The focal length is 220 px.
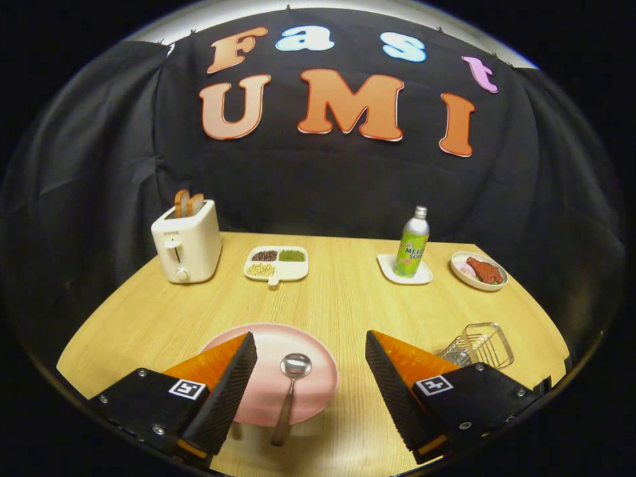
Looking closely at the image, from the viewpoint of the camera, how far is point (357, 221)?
792mm

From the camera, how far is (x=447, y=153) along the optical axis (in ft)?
2.112

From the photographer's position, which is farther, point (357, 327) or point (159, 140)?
point (159, 140)

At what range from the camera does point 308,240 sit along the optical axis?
71.2cm

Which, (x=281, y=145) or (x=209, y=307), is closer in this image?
(x=209, y=307)

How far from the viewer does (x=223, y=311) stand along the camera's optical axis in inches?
14.30

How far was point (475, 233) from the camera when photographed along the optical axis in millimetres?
759

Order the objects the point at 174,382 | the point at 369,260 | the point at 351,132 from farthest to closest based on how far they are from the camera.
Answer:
the point at 351,132 → the point at 369,260 → the point at 174,382

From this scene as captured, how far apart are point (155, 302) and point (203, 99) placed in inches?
34.21

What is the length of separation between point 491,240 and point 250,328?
1.014 meters

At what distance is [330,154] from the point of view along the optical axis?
69.9 centimetres

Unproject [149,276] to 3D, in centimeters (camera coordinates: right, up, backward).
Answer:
(-44.8, -11.1, -44.4)

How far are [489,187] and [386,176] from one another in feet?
1.551

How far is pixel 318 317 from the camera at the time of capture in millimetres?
368

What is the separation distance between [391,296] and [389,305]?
35 millimetres

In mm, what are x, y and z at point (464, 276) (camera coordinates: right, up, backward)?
(375, -105, -459)

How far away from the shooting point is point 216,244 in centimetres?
52.7

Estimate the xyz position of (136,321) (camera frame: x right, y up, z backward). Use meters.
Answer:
(-0.358, -0.185, -0.286)

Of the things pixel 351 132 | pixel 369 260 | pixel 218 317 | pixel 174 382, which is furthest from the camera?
pixel 351 132

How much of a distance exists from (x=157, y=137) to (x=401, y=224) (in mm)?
1132

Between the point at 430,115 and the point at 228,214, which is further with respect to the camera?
the point at 228,214

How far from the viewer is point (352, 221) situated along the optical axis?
31.25 inches

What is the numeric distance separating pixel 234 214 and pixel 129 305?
59.3 cm
